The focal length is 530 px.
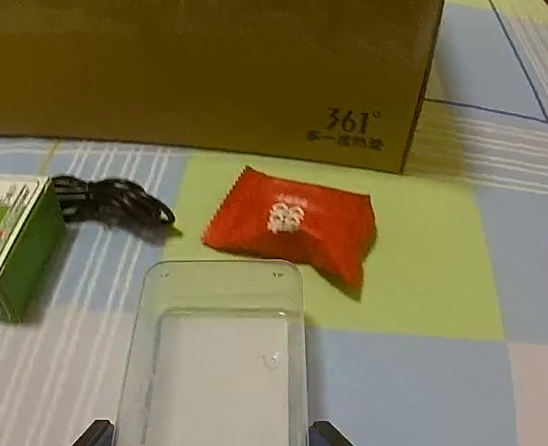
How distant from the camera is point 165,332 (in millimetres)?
152

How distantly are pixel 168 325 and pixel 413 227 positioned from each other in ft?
0.423

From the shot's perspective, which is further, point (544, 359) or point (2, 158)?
point (2, 158)

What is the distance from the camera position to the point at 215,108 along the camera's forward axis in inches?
9.69

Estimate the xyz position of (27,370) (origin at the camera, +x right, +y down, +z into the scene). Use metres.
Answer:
(-0.090, 0.053, 0.176)

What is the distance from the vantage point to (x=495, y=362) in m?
0.193

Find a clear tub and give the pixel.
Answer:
(214,381)

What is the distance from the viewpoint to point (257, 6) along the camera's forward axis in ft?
0.675

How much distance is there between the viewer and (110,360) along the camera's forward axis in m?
0.182

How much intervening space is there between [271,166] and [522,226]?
127 millimetres

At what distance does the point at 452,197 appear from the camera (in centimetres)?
25.3

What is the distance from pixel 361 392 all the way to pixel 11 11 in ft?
0.720

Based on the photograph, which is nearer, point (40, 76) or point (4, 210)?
point (4, 210)

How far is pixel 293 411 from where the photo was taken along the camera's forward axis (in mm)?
136

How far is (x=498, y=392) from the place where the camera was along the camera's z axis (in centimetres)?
18.4

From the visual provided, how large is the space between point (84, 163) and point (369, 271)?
14.7 centimetres

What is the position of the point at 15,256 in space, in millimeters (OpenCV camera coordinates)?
(-96, 11, 183)

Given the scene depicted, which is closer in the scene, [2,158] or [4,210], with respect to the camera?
[4,210]
